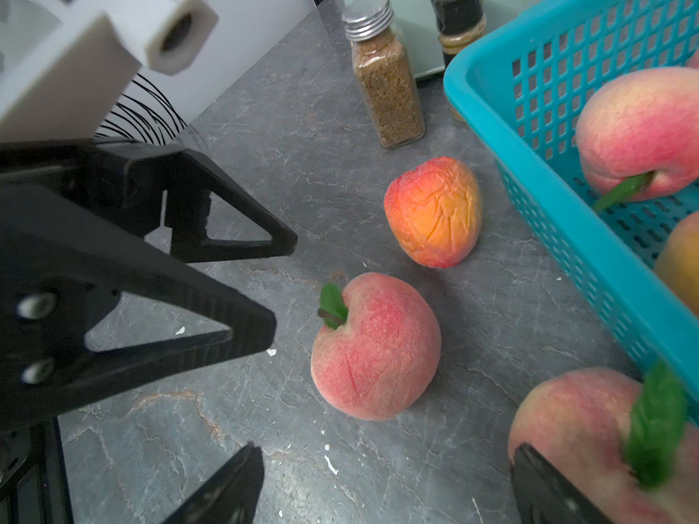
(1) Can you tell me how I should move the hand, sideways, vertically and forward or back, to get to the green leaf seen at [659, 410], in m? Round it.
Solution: right by 0.09 m, up by 0.00 m and forward by 0.01 m
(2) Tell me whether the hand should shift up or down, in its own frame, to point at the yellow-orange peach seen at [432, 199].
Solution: up
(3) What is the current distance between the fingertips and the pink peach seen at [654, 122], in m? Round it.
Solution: 0.20 m
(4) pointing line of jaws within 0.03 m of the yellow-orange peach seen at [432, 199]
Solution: no
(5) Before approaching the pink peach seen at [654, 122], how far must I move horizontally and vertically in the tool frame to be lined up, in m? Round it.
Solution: right by 0.14 m and up by 0.08 m
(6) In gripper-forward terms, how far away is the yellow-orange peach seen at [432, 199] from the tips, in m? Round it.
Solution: 0.12 m
